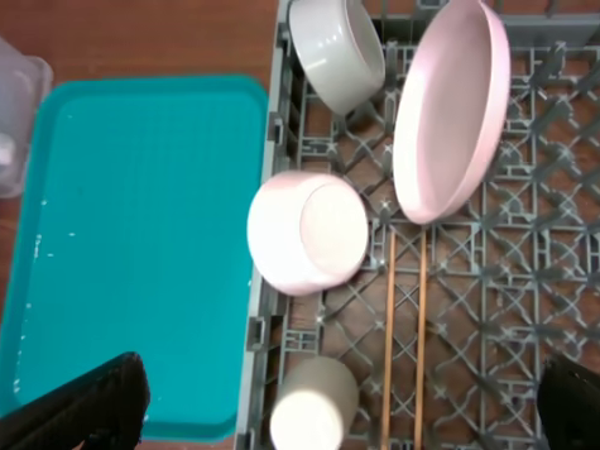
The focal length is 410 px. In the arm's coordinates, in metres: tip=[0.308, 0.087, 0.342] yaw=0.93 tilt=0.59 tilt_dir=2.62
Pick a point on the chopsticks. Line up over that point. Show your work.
Chopsticks: pixel (421, 341)
Where the gripper would land: (368, 310)
Error right in the picture ≈ 0.054 m
Error up in the picture ≈ -0.031 m
Picture right, in the arm's axes = (cos(yaw), sin(yaw)) = (cos(0.93), sin(0.93)) = (0.598, 0.802)
Picture up, in the arm's axes = (-sin(yaw), cos(yaw)) = (-0.802, 0.598)
Move = error right × picture right + error up × picture up = 0.054 × (0.598, 0.802) + (-0.031) × (-0.802, 0.598) = (0.057, 0.025) m
Target = tip + move = (0.308, 0.087) + (0.057, 0.025) = (0.365, 0.112) m
Distance to move = √(0.057² + 0.025²) = 0.062 m
Lined up before the move (within 0.02 m)? 0.062 ≥ 0.02, so no
